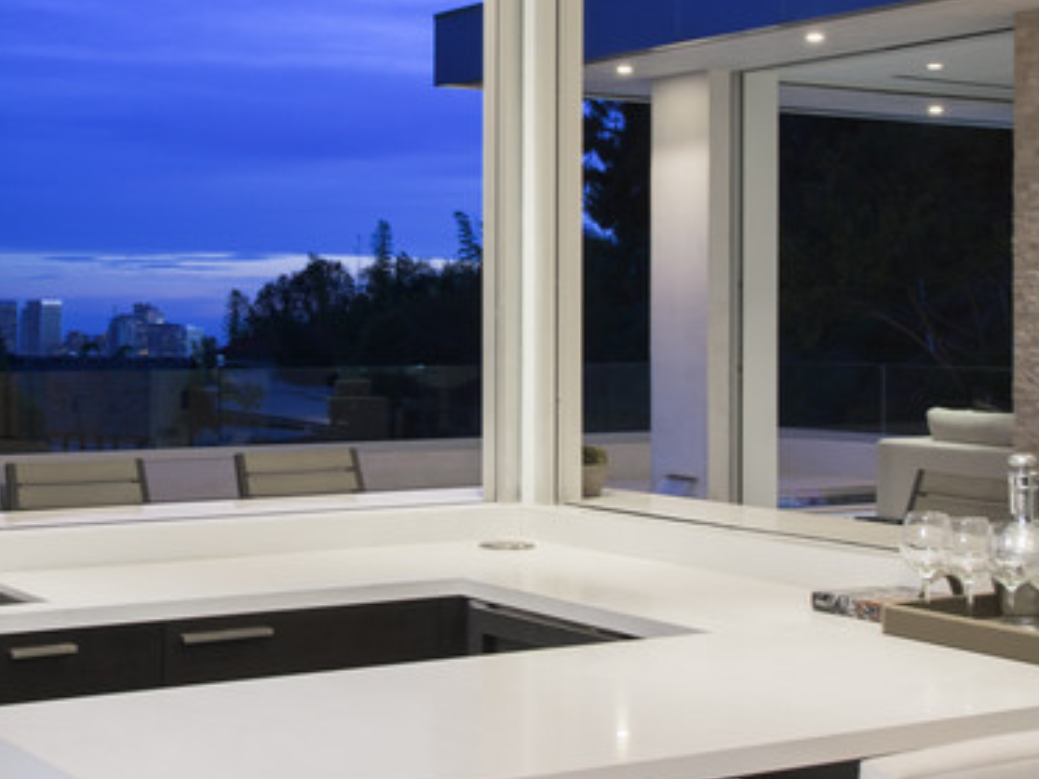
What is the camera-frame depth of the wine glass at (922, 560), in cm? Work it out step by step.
Edge pixels: (926, 510), (924, 599)
Physical size parallel to the image plane ≈ 16.7 cm
Size in the image = sqrt((926 - 924)^2 + (599 - 510)^2) = 89 px
Focal length ≈ 1900 px
Distance from the camera = focal length * physical size / size in the image = 1900 * 16.7 / 89 = 356.5 cm
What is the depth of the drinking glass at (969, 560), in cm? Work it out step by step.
Edge pixels: (972, 515), (969, 605)
Physical size parallel to the image plane ≈ 16.5 cm
Size in the image = sqrt((972 - 969)^2 + (605 - 515)^2) = 90 px
Distance from the camera = focal length * physical size / size in the image = 1900 * 16.5 / 90 = 348.3 cm
